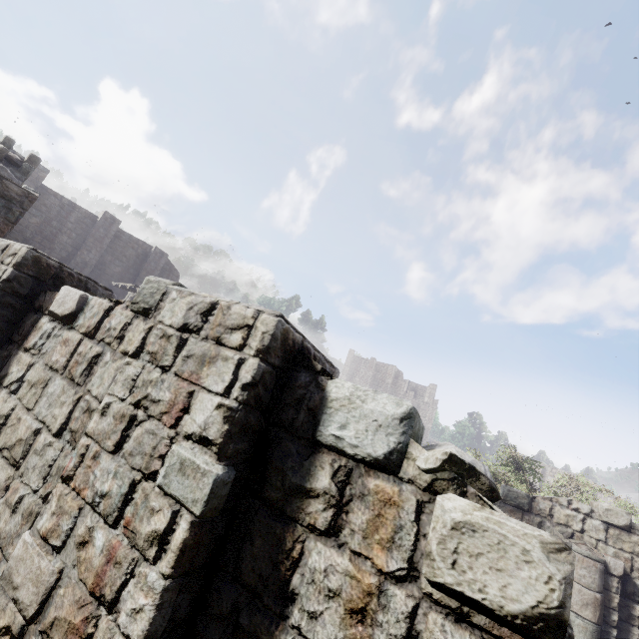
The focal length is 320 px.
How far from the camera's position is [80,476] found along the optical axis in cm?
231

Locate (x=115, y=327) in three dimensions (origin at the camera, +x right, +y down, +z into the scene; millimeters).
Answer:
(-2253, 94, 3525)

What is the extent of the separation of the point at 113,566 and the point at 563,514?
10.8 meters

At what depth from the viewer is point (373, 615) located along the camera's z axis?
1.71 metres

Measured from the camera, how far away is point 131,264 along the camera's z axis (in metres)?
26.2

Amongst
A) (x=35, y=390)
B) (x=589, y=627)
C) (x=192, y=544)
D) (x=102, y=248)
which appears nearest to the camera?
(x=192, y=544)

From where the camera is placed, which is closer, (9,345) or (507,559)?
(507,559)

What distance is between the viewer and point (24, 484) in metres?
3.04

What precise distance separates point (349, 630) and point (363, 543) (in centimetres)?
41

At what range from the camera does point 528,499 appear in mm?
8812

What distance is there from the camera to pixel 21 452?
3242mm

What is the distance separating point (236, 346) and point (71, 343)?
269 centimetres

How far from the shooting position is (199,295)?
265 cm

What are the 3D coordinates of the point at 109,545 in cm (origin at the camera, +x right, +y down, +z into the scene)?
(-131, 141, 200)

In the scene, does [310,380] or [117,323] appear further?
[117,323]

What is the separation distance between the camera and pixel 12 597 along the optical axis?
2.07m

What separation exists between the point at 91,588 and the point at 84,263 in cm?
2747

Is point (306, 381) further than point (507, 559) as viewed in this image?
Yes

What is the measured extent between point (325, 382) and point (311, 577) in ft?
3.80

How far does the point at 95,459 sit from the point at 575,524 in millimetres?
11136

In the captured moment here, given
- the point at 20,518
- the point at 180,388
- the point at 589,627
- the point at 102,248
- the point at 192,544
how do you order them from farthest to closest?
the point at 102,248 → the point at 589,627 → the point at 20,518 → the point at 180,388 → the point at 192,544

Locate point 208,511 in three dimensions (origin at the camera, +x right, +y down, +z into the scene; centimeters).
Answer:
(-66, 113, 189)

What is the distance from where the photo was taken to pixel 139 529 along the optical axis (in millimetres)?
1968
